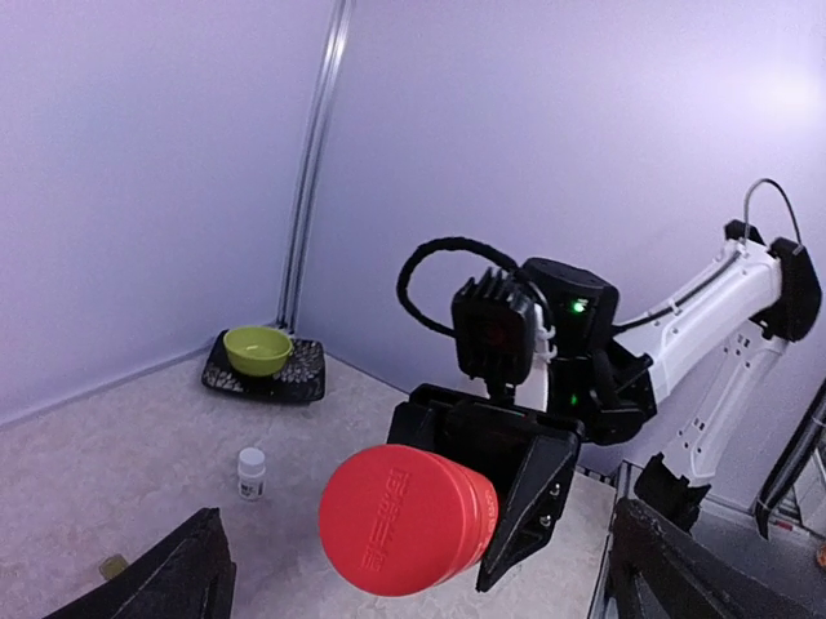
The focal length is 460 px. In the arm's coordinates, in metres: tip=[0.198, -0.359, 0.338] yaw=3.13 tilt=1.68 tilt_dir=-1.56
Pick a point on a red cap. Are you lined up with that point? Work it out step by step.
Red cap: pixel (408, 516)
Where the gripper would land if it went straight down: below the image
Error right in the image ≈ 0.003 m
Error up in the image ≈ 0.030 m
Image right, in the arm's axes = (cos(yaw), sin(yaw)) = (cos(3.13), sin(3.13)) = (-1.000, 0.012)
Image up, in the arm's axes = (-sin(yaw), cos(yaw)) = (-0.012, -1.000)
Move = error right × image right + error up × image up = 0.003 × (-1.000, 0.012) + 0.030 × (-0.012, -1.000) = (-0.003, -0.030) m
Goal = tip + move = (0.198, -0.359) + (-0.003, -0.030) = (0.195, -0.389) m
Length of the move = √((-0.003)² + (-0.030)²) = 0.030 m
Lined up (within 0.02 m)? 0.030 ≥ 0.02, so no
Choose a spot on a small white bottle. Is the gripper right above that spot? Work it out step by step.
Small white bottle: pixel (251, 458)
Where the gripper would land if it went straight down: below the image
Error right in the image ≈ -0.132 m
Error up in the image ≈ 0.314 m
Image right, in the arm's axes = (cos(yaw), sin(yaw)) = (cos(3.13), sin(3.13)) = (-1.000, 0.012)
Image up, in the arm's axes = (-sin(yaw), cos(yaw)) = (-0.012, -1.000)
Move = error right × image right + error up × image up = -0.132 × (-1.000, 0.012) + 0.314 × (-0.012, -1.000) = (0.128, -0.316) m
Goal = tip + move = (0.198, -0.359) + (0.128, -0.316) = (0.326, -0.675) m
Length of the move = √(0.128² + (-0.316)²) = 0.341 m
Lined up (within 0.02 m)? 0.341 ≥ 0.02, so no
